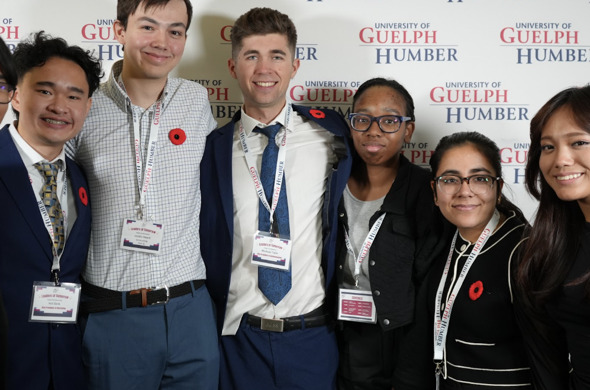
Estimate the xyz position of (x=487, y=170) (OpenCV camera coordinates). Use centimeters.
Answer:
(78, -10, 224)

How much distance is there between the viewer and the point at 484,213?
2.25 meters

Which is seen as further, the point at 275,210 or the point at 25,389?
the point at 275,210

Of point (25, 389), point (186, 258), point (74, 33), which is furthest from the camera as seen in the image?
point (74, 33)

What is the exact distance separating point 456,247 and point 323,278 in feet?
2.02

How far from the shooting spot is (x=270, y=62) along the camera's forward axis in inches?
98.3

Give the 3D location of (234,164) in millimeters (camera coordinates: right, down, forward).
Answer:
(-286, -141, 2542)

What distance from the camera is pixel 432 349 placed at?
2376mm

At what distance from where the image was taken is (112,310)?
225 cm

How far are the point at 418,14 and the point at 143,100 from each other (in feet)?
5.35

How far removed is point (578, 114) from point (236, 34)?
151 cm

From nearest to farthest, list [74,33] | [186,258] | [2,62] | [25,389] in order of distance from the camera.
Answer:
[2,62]
[25,389]
[186,258]
[74,33]

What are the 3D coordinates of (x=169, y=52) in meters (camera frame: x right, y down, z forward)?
(-0.55, -0.62, 2.35)

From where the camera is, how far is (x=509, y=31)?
310cm

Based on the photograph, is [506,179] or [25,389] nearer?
[25,389]

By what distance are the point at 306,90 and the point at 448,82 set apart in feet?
2.62

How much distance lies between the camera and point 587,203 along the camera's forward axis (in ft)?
6.28

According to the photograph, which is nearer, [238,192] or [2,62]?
[2,62]

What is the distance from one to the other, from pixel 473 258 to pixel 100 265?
1.54m

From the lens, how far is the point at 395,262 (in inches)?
95.7

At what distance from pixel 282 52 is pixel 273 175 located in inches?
22.6

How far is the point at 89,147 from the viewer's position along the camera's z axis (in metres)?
2.33

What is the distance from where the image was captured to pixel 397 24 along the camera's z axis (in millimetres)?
3067
